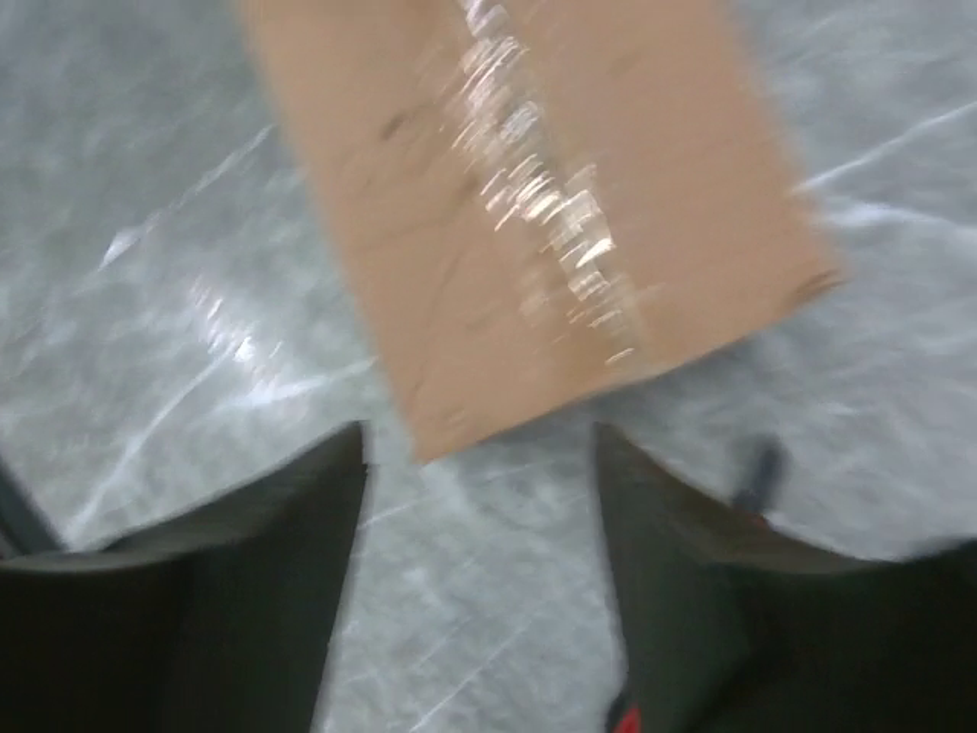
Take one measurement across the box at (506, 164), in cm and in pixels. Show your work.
True size ≈ 15.9 cm
Endpoints: (332, 235), (748, 66)
Apparent size = √((748 − 332)² + (235 − 66)²) = 449 px
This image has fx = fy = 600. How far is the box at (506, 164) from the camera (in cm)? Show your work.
Depth = focal length × true size ÷ apparent size = 600 × 15.9 ÷ 449 = 21.2 cm
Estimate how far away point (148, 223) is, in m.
0.312
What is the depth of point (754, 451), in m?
0.310
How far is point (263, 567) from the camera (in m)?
0.084
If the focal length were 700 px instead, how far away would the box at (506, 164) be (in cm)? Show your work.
Depth = focal length × true size ÷ apparent size = 700 × 15.9 ÷ 449 = 24.8 cm
